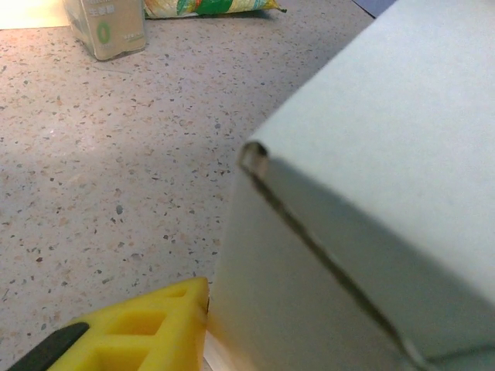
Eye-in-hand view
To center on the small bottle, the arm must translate left.
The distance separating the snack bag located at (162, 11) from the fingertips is 25.8 cm.
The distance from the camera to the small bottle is 20.3 cm.
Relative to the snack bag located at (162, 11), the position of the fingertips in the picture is lower.
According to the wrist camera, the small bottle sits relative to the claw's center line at 7.7 cm up.
